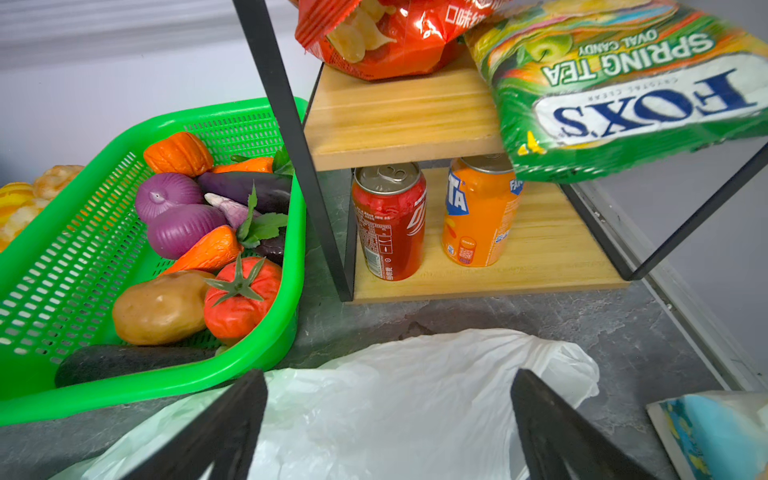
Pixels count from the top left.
To bring the fingertips to the white plastic bag at <394, 416>, the gripper must move 0.2 inches right, 3.1 inches down and 1.4 inches forward.
